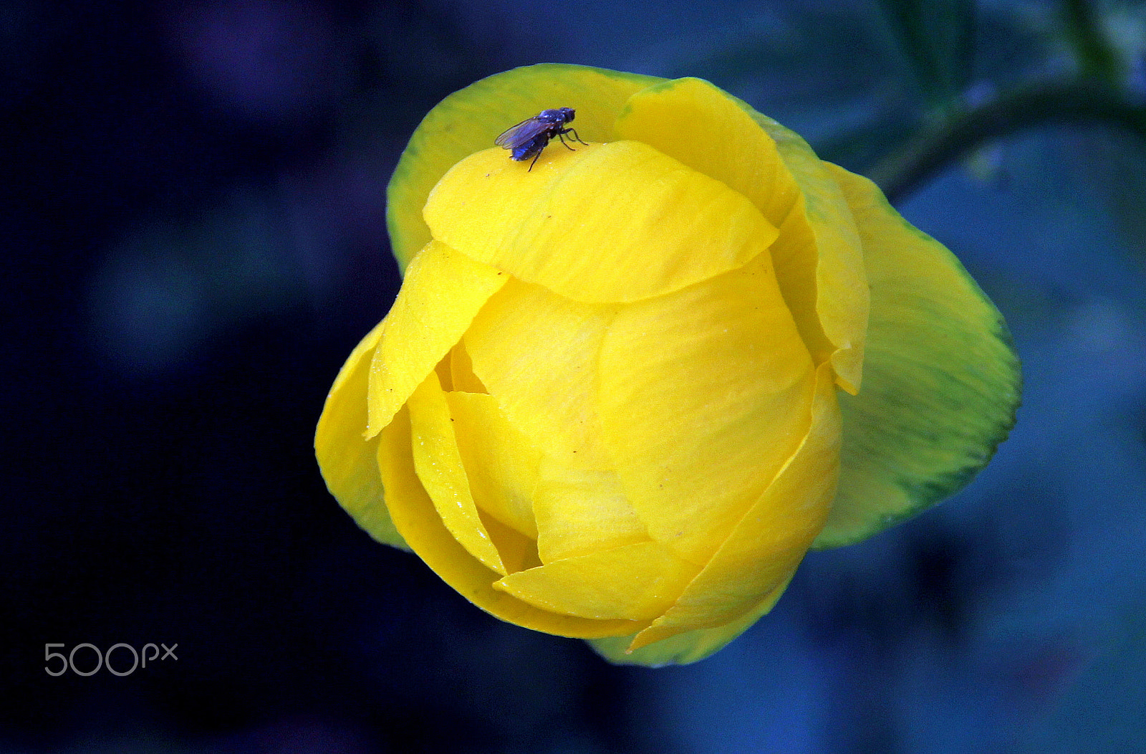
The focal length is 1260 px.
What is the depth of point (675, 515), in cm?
6.7
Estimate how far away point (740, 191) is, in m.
0.073
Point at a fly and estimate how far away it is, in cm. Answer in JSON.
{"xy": [538, 134], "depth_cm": 7.0}
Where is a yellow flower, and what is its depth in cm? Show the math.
Pixel: (653, 363)
Endpoints: (344, 368), (1014, 363)
Size in the image = sqrt((1014 - 344)^2 + (368 - 363)^2) = 670 px
True size ≈ 3.7 cm
Distance = focal length * true size / size in the image = 1260 * 3.7 / 670 = 7.0 cm
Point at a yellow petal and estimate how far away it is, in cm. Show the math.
Pixel: (920, 378)
Endpoints: (905, 516), (922, 234)
Size in the image = sqrt((922 - 905)^2 + (516 - 234)^2) = 283 px
True size ≈ 1.7 cm
Distance = focal length * true size / size in the image = 1260 * 1.7 / 283 = 7.6 cm
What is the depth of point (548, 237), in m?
0.068
